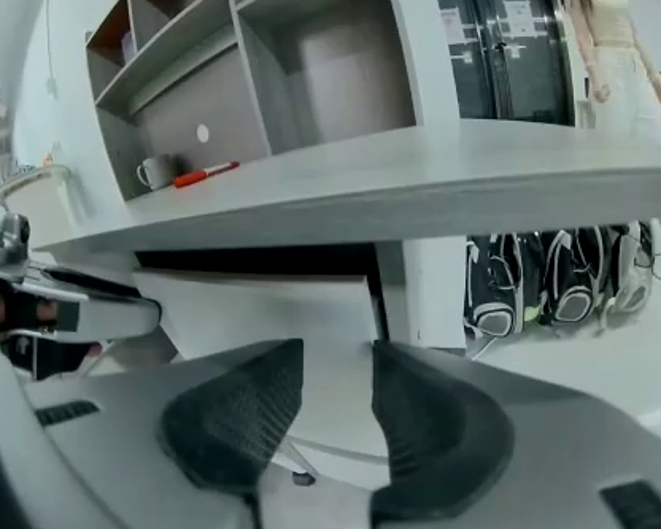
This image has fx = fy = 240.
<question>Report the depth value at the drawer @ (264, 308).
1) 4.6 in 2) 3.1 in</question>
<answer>1</answer>
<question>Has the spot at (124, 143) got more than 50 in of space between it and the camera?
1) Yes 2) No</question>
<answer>2</answer>
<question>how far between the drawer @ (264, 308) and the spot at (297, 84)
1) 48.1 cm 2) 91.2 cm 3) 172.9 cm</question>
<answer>1</answer>
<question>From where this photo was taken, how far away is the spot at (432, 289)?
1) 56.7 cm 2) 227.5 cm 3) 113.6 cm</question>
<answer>1</answer>
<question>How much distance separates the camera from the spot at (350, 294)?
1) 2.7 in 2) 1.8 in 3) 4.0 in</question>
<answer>3</answer>
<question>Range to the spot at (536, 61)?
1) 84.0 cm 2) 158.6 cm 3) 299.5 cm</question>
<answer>2</answer>
